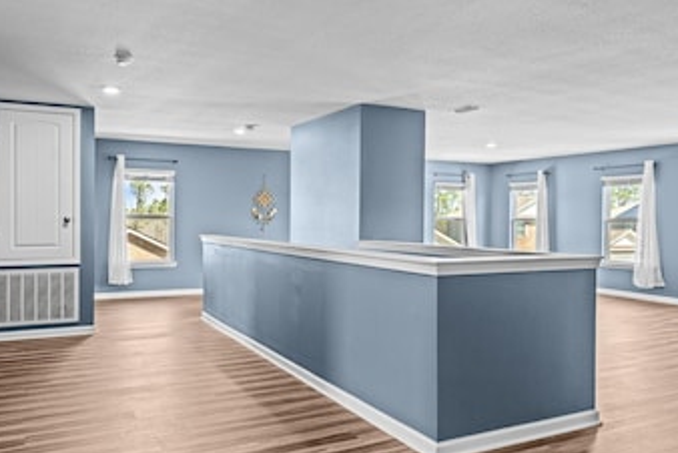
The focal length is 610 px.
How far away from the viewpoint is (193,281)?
9.46 m

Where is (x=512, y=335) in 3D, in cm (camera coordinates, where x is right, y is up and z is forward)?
(95, -60, 342)

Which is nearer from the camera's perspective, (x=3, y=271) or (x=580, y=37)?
(x=580, y=37)

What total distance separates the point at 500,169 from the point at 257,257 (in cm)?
757

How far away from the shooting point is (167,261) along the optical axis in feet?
30.3

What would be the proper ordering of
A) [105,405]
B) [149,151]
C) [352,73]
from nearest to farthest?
[105,405] < [352,73] < [149,151]

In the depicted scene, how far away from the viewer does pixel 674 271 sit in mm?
8992

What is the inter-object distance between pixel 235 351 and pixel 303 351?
3.85ft

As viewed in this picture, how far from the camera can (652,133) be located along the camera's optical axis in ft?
25.9

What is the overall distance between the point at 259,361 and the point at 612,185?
278 inches

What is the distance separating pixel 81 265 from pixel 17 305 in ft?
2.30

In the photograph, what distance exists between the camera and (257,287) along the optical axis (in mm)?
5575

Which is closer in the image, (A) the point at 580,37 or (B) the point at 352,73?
(A) the point at 580,37

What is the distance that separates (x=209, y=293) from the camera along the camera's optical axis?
22.9 feet

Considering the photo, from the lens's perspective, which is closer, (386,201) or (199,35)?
(199,35)

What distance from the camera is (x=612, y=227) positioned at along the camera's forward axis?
9.91 m

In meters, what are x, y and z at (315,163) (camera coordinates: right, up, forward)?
(-0.28, 0.72, 6.92)

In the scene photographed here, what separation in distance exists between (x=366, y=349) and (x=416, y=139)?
3162 millimetres

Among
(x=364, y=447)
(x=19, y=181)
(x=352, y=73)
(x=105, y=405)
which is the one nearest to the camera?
(x=364, y=447)

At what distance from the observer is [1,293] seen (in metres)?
5.74

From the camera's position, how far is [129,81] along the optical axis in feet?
16.4

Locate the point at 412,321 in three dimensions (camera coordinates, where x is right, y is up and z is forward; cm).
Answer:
(39, -52, 336)

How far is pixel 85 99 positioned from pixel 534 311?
14.9 ft
